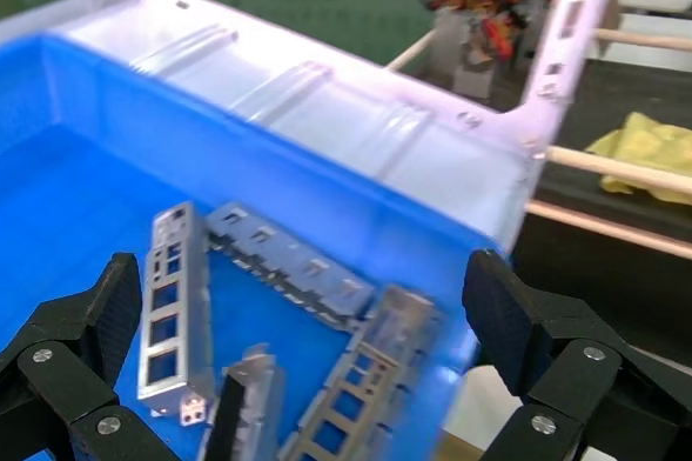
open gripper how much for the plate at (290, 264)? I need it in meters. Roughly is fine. About 0.04 meters.
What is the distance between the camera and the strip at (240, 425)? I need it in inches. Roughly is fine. About 9 inches.
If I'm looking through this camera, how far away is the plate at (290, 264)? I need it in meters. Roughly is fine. About 0.31 meters.
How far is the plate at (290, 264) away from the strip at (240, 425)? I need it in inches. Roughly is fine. About 4 inches.
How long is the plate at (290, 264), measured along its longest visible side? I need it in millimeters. About 116 millimeters.
